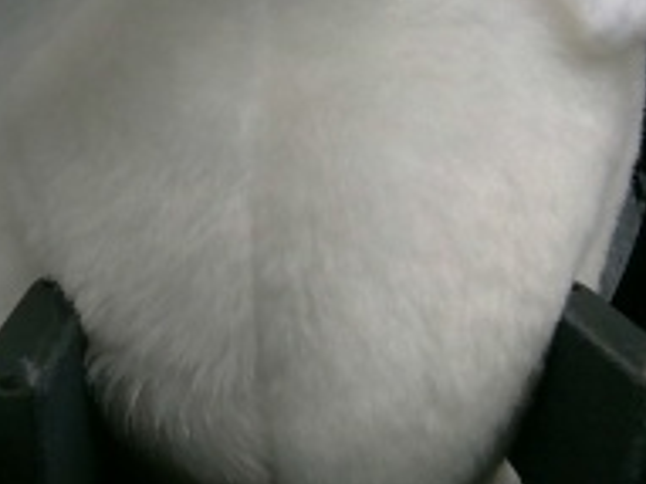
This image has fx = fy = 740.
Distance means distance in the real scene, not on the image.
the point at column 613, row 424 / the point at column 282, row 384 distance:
33 mm.
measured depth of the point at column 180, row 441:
81 mm.
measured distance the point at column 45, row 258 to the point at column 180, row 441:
27 mm.
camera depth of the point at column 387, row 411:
78 mm.
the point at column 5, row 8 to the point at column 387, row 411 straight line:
56 mm.
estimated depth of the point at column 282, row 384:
78 mm.
